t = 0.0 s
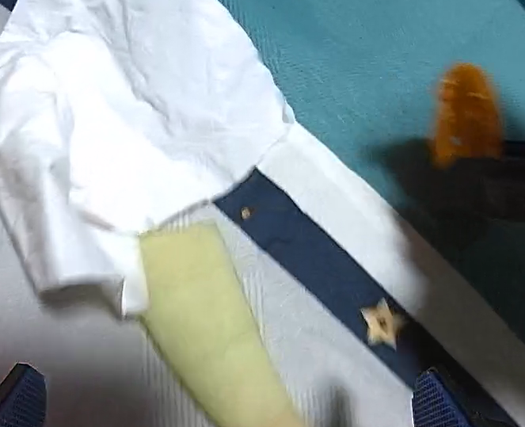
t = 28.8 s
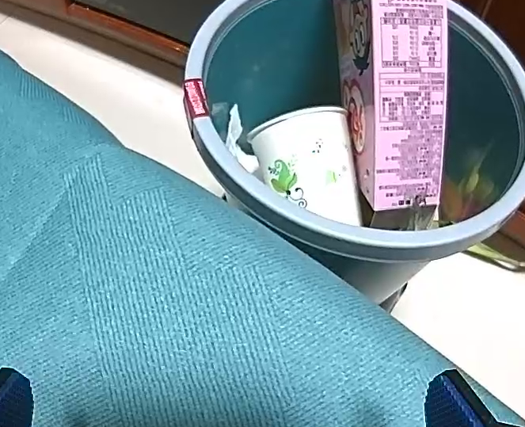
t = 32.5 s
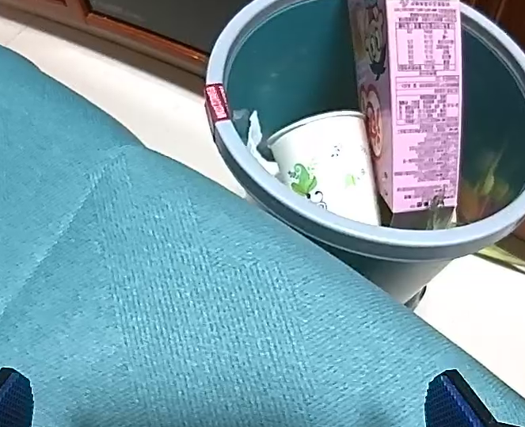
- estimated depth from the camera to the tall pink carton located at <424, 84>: 10.4 inches
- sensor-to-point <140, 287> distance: 7.1 inches
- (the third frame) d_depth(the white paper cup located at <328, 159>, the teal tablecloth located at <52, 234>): 4.6 inches
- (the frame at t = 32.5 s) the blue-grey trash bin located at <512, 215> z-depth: 9.8 inches
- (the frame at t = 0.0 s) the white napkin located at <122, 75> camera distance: 6.9 inches
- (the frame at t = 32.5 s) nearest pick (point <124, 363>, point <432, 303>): Point <124, 363>
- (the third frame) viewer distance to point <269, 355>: 6.6 inches
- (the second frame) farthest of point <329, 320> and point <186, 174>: Point <186, 174>
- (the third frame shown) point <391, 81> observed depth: 10.4 inches
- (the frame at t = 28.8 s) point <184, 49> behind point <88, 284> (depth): 22.5 inches
